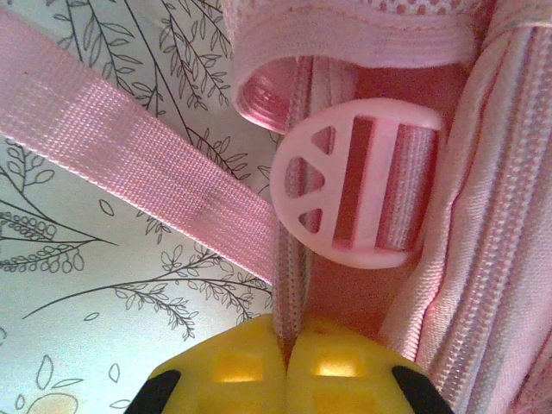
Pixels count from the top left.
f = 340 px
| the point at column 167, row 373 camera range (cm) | 6.3 |
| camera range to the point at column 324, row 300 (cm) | 9.5 |
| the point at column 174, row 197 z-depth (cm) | 10.6 |
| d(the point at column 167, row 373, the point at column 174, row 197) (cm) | 5.6 |
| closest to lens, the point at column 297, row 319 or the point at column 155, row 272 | point at column 297, row 319 |
